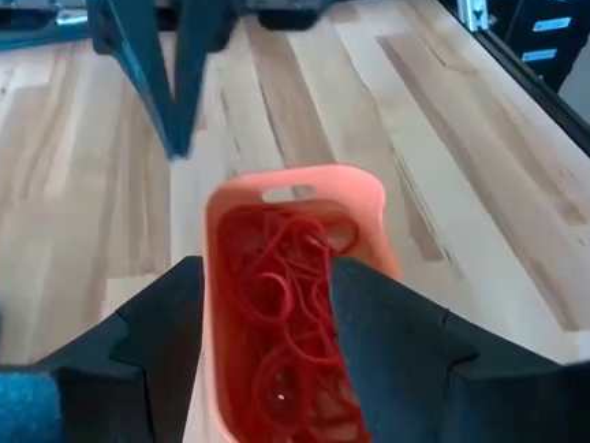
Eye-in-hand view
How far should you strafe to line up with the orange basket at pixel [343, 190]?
Right: 6 centimeters.
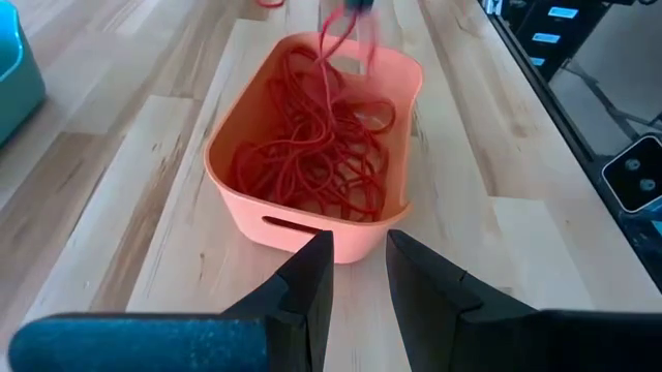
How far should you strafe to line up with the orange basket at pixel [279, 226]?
Left: 4 centimeters.
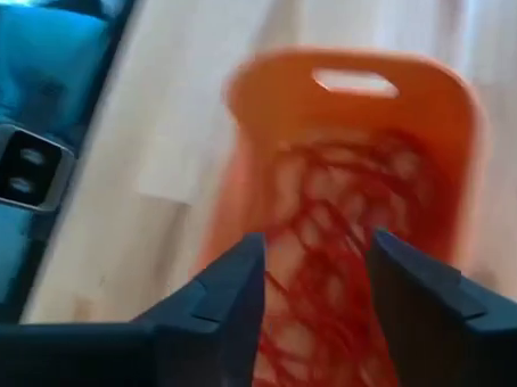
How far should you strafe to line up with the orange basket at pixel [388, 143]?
Right: 4 centimeters.
